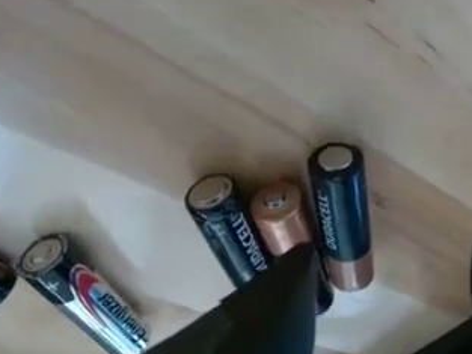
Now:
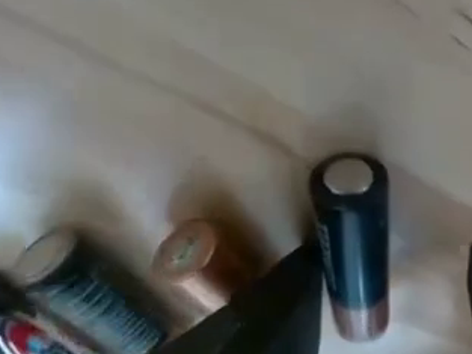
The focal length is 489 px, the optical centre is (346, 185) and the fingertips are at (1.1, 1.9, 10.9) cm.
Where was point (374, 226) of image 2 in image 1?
[357, 196]
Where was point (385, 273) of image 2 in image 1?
[369, 230]
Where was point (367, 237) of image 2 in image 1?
[351, 205]
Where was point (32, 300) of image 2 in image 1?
[97, 254]
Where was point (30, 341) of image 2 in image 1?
[92, 289]
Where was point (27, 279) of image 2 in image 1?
[90, 237]
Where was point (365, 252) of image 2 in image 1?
[351, 216]
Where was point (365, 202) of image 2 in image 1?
[348, 177]
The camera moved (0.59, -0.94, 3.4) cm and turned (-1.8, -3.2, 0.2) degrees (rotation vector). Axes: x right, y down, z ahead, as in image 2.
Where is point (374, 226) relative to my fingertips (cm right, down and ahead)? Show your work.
Same point in image 1: (357, 196)
Lens distortion: small
With the camera's turn undone = (357, 196) rotated by (1.8, 3.2, -0.2) degrees = (384, 181)
Disparity in y = 181 − 226 = -45 px
Pixels from centre = 181 − 185 = -4 px
Depth = (focal length × move down − pixels from centre × move ahead) ÷ disparity = (489 × (-0.94) − (-4) × 3.4) ÷ (-45) = (-459.66 − (-13.6)) ÷ (-45) = -446.06 ÷ (-45) = 9.9 cm
Right of the camera = (x − centre x) × depth ÷ focal length = (374 − 346) × 9.9 ÷ 489 = 0.6 cm
Down from the camera = (y − centre y) × depth ÷ focal length = (226 − 185) × 9.9 ÷ 489 = 0.8 cm
Offset = (right, down, depth) − fingertips = (0.6, 0.8, 9.9) − (1.1, 1.9, 10.9) = (-0.5, -1.1, -1.0) cm
Between the fingers? maybe
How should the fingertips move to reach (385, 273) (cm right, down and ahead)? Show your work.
Same point in image 1: (369, 230)
Lens distortion: small
With the camera's turn undone = (369, 230) rotated by (1.8, 3.2, -0.2) degrees = (397, 215)
Disparity in y = 215 − 273 = -58 px
Pixels from centre = 215 − 185 = 30 px
Depth = (focal length × move down − pixels from centre × move ahead) ÷ disparity = (489 × (-0.94) − 30 × 3.4) ÷ (-58) = (-459.66 − 102) ÷ (-58) = -561.66 ÷ (-58) = 9.7 cm
Right of the camera = (x − centre x) × depth ÷ focal length = (385 − 346) × 9.7 ÷ 489 = 0.8 cm
Down from the camera = (y − centre y) × depth ÷ focal length = (273 − 185) × 9.7 ÷ 489 = 1.7 cm
Offset = (right, down, depth) − fingertips = (0.8, 1.7, 9.7) − (1.1, 1.9, 10.9) = (-0.3, -0.2, -1.2) cm
Between the fingers? yes
